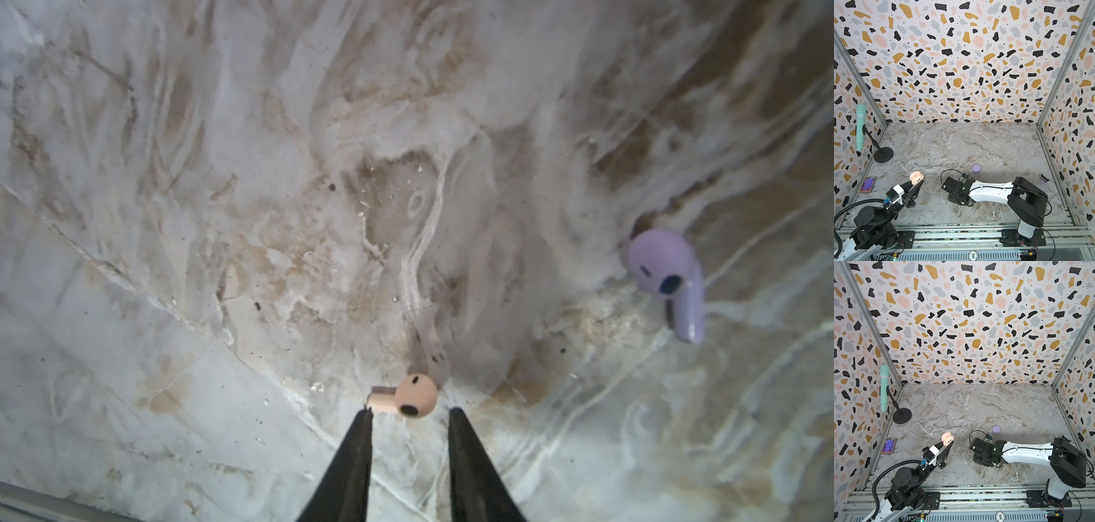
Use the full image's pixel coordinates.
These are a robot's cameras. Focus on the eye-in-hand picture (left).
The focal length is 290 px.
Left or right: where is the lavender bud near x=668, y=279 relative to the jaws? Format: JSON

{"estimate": "right"}

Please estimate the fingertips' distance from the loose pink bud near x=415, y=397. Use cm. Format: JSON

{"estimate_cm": 1.0}

